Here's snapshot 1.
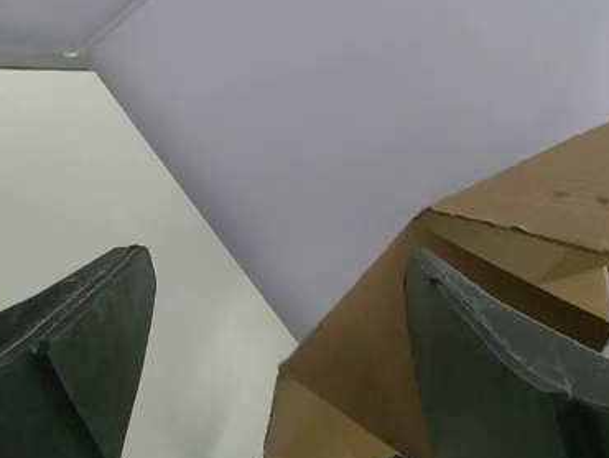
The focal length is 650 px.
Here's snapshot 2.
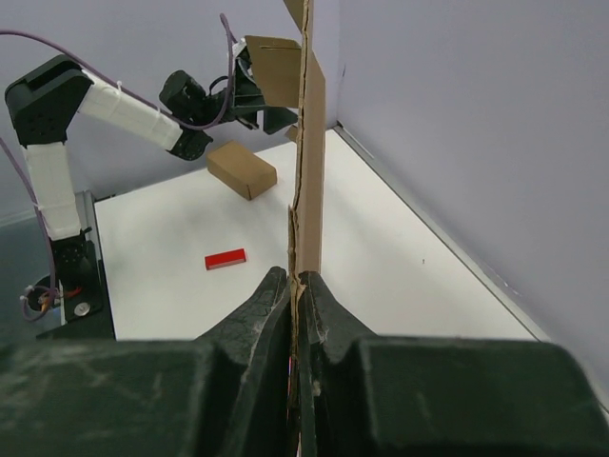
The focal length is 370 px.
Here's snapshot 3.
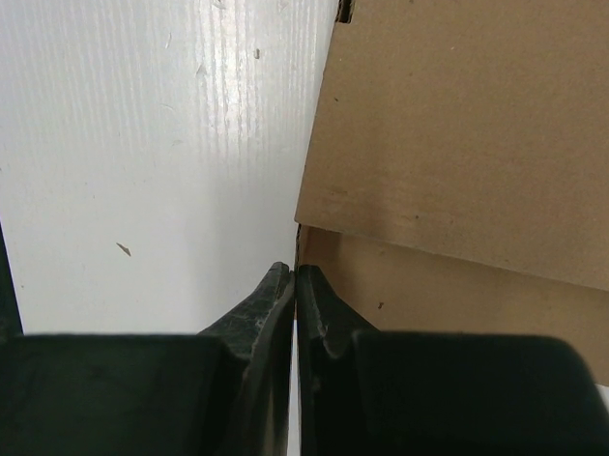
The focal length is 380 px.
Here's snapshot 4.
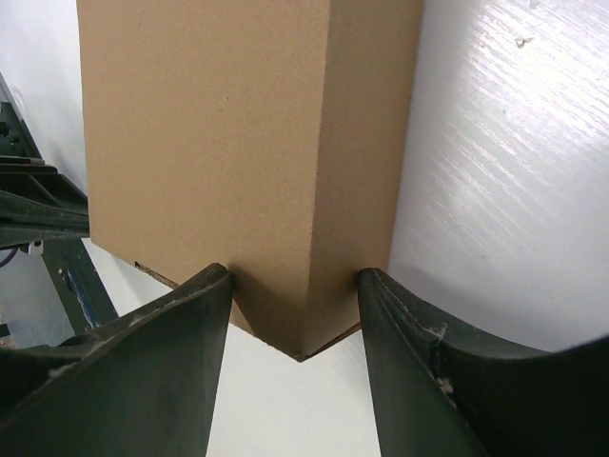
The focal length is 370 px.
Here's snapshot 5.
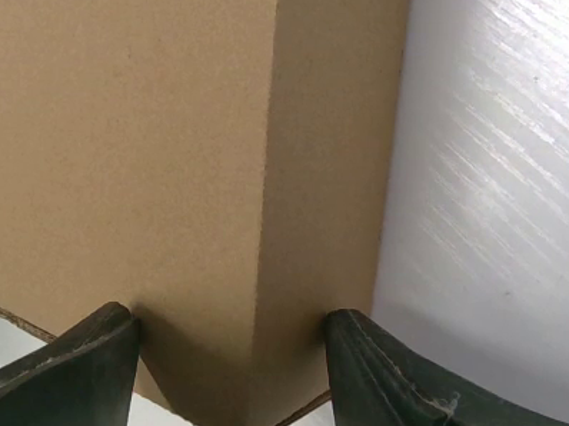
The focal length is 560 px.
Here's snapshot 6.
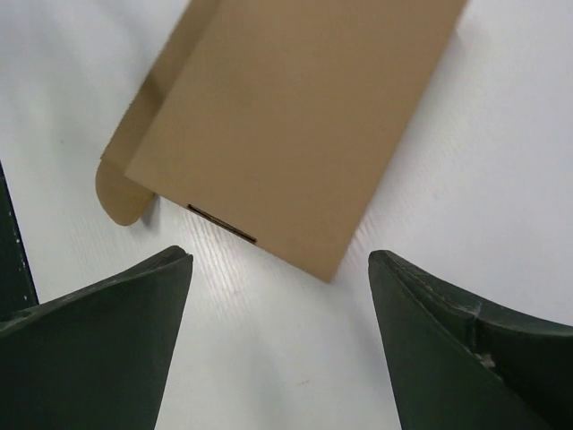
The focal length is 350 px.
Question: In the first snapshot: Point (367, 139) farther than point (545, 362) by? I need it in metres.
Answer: 0.825

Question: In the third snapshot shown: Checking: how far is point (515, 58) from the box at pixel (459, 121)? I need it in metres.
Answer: 0.024

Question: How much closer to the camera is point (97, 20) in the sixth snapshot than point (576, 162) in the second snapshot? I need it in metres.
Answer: 0.178

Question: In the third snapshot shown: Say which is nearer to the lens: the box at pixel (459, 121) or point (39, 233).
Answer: box at pixel (459, 121)

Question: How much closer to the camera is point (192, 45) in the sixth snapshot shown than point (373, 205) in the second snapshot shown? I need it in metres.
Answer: 0.610

